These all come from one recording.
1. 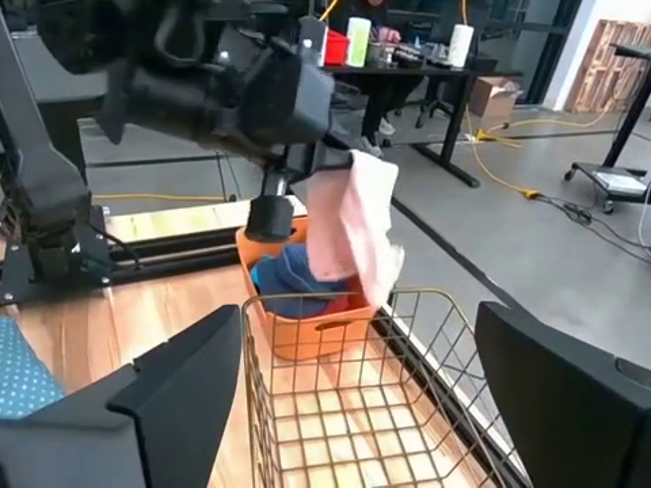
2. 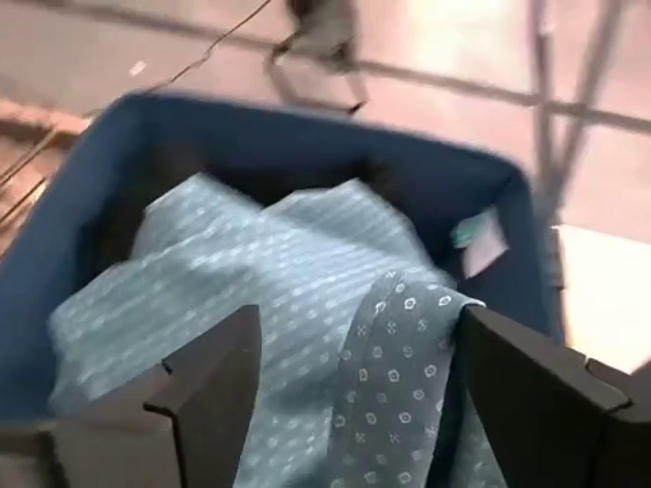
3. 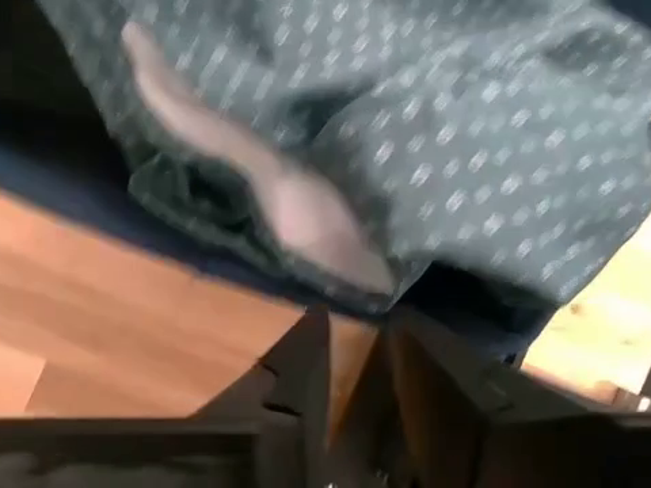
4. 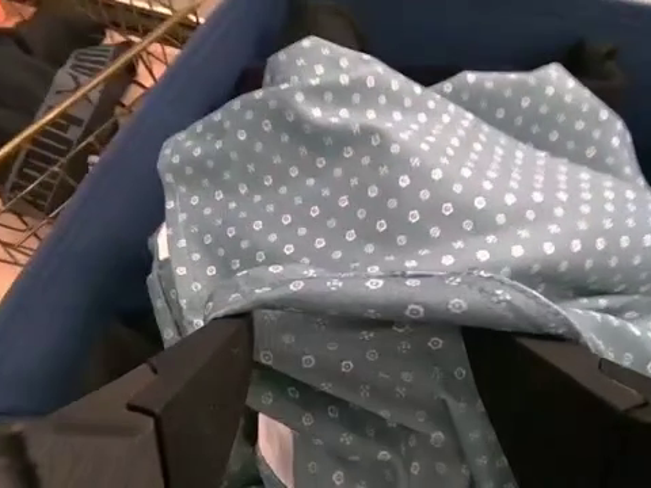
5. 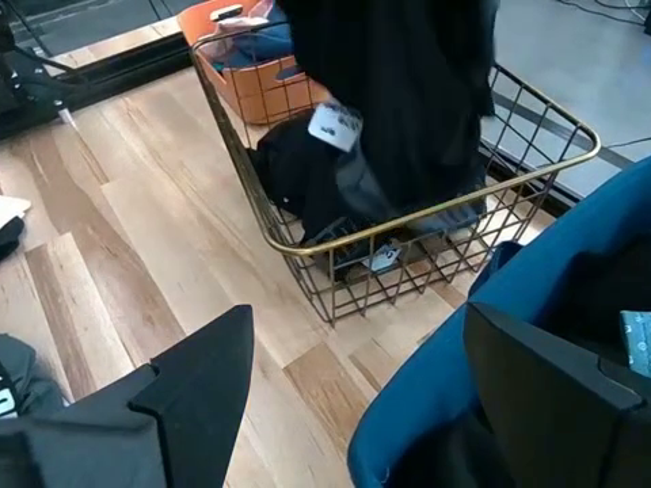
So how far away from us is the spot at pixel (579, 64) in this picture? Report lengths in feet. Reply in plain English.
Close to 7 ft.
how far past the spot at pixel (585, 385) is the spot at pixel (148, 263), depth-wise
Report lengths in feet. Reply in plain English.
Approximately 1 ft.
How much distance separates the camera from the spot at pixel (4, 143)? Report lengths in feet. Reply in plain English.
The camera is 2 ft from the spot at pixel (4, 143).
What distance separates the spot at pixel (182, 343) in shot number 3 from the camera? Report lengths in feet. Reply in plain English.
1 ft or so.
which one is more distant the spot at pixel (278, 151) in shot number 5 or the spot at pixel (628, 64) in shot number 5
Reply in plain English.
The spot at pixel (628, 64) in shot number 5 sits farther back.
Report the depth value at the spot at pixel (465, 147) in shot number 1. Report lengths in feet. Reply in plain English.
I'd estimate 13 ft.
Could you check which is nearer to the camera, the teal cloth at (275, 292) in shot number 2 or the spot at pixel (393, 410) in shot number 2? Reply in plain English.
The spot at pixel (393, 410) in shot number 2, by the look of it.
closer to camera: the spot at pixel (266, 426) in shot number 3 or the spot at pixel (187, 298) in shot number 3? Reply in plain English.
That would be the spot at pixel (266, 426) in shot number 3.
